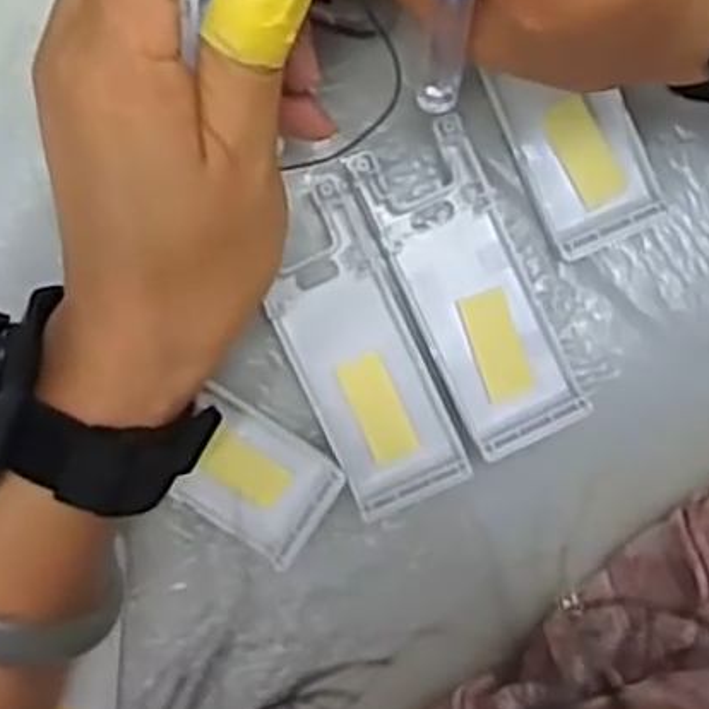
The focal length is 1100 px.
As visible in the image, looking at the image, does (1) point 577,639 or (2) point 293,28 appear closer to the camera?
(2) point 293,28

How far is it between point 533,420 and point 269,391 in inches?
3.40

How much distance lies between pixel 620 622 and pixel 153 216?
0.195 m

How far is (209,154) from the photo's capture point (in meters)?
0.249

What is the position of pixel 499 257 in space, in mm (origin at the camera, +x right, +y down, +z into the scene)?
(47, -31, 356)

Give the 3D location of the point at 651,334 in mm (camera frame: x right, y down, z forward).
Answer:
(100, -7, 368)

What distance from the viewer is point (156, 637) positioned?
373 mm

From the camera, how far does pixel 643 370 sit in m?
0.368

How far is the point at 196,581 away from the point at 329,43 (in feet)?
0.599

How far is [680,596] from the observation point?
341mm

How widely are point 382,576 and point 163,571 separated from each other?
0.243 feet

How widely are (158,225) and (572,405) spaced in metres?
0.159

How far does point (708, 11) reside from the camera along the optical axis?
0.915 feet

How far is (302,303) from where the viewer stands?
1.171 ft

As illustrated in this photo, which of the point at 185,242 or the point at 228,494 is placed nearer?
the point at 185,242

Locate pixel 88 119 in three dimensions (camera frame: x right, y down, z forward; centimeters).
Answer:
(-6.0, -5.3, 24.8)

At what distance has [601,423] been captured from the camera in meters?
0.367

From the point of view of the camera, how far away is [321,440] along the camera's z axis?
0.362 m

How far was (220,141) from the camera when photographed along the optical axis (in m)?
0.250

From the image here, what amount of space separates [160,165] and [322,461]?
5.67 inches

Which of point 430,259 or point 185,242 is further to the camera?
point 430,259
